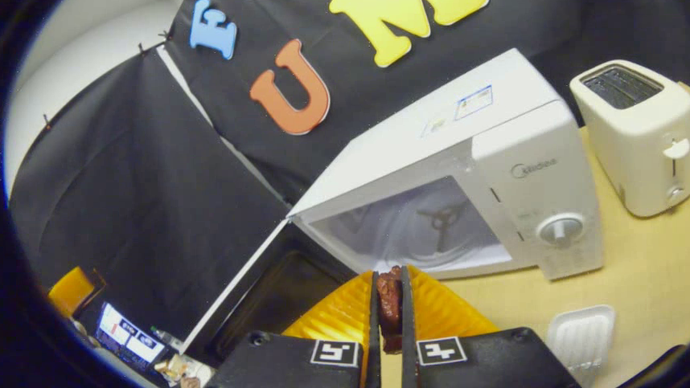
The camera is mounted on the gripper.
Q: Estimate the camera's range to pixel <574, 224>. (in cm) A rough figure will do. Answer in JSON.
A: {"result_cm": 15}
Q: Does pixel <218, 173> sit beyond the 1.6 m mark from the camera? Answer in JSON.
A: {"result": false}
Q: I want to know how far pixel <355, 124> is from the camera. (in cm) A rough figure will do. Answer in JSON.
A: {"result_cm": 73}
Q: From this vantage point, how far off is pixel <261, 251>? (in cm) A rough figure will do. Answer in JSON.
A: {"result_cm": 37}
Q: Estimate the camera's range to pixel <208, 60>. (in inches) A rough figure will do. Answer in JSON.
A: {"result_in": 32}
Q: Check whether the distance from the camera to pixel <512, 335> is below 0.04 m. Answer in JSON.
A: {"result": false}
